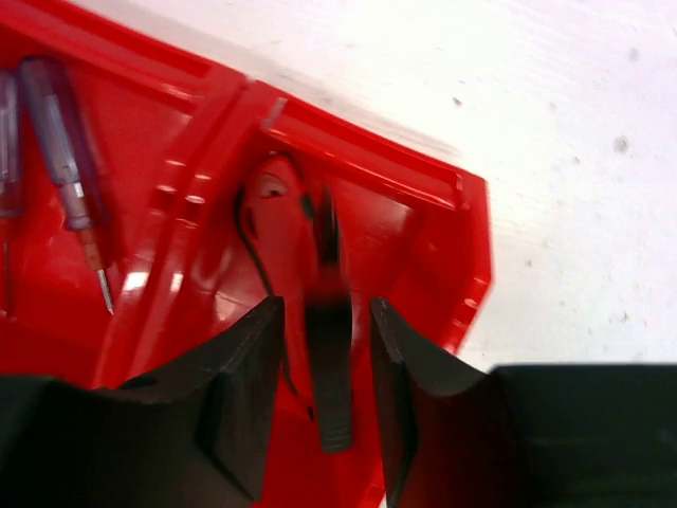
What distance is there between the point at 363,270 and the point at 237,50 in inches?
4.99

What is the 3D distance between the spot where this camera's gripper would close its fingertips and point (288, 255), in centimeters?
3.4

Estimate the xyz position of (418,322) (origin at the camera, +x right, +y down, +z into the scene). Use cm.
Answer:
(3.4, 2.8, 18.2)

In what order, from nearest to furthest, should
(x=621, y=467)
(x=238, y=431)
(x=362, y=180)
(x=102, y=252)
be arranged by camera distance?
(x=621, y=467), (x=238, y=431), (x=362, y=180), (x=102, y=252)

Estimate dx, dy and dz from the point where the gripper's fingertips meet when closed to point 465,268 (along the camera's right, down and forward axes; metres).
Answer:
(0.055, -0.013, 0.012)

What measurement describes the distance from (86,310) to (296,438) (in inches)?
5.32

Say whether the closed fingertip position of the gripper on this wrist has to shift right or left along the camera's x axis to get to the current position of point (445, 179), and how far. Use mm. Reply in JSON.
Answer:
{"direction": "right", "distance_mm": 52}

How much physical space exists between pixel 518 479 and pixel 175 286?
14.2 cm

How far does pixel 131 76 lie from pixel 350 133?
3.53 inches

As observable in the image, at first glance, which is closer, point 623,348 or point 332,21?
point 332,21

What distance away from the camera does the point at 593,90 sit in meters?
0.21

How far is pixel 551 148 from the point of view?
21.6 cm

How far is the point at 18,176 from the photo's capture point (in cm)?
19.8

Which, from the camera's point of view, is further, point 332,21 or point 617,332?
point 617,332

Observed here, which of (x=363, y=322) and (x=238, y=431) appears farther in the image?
(x=363, y=322)

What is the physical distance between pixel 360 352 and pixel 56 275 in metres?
0.17

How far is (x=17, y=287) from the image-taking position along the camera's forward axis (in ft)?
0.72

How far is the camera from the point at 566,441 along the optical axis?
3.0 cm

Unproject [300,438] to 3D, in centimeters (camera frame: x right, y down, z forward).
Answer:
(-2.2, 10.0, 22.9)

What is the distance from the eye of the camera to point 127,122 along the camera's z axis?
202 mm

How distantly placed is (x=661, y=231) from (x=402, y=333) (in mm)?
211

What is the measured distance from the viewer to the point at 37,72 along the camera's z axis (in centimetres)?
18.3

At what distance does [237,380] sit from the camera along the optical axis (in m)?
0.09

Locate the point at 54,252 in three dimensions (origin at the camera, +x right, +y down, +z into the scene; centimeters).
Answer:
(-15.0, -0.4, 21.4)

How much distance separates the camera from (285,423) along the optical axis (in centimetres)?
23.4

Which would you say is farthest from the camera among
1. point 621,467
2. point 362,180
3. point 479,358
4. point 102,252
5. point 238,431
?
point 479,358

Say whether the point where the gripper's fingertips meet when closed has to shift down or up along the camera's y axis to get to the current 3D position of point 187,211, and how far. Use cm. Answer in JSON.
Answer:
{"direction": "up", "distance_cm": 3.3}
